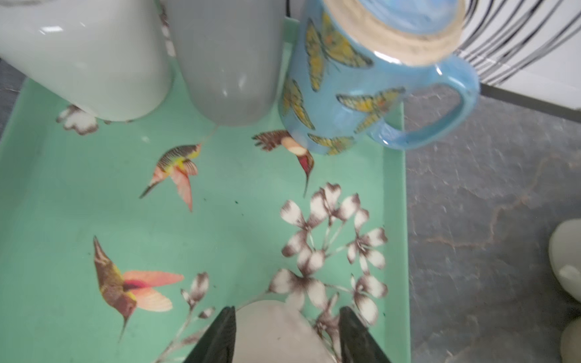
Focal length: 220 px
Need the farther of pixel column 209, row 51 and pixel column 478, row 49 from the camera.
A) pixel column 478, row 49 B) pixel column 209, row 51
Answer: A
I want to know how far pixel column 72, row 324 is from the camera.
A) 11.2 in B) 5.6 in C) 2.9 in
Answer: B
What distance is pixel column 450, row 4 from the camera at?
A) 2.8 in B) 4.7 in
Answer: B
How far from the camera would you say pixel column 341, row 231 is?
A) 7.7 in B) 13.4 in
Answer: A
